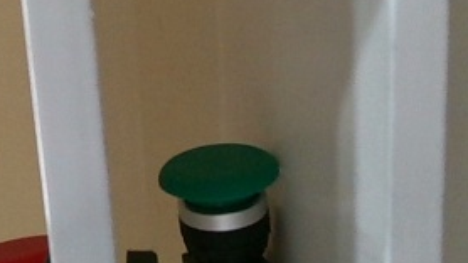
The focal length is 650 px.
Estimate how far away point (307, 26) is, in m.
0.169
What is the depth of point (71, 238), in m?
0.118
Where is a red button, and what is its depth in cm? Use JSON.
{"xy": [0, 262], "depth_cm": 18.9}
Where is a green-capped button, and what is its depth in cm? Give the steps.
Position in the image: (219, 189)
Opposite edges: (159, 178), (276, 178)
Size in the image = 276 - 159 = 117 px
Real size ≈ 3.7 cm
Distance from the camera = focal length * real size / size in the image = 650 * 3.7 / 117 = 20.6 cm
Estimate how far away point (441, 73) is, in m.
0.125
